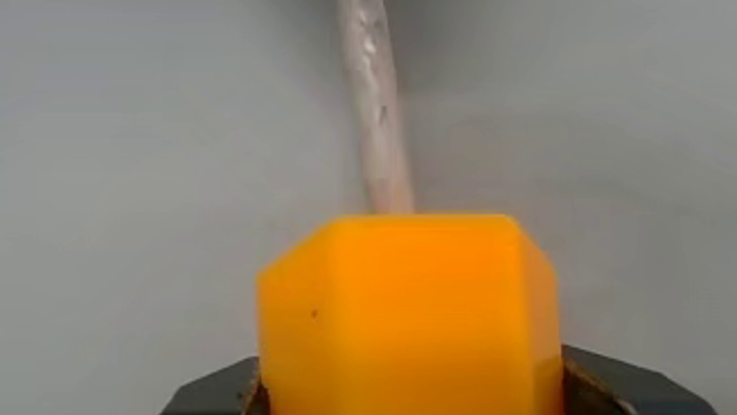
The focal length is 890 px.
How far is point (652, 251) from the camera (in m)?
0.11
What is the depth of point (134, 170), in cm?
11.3
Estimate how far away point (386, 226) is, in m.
0.08
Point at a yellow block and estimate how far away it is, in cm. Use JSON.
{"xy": [406, 373], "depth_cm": 7.8}
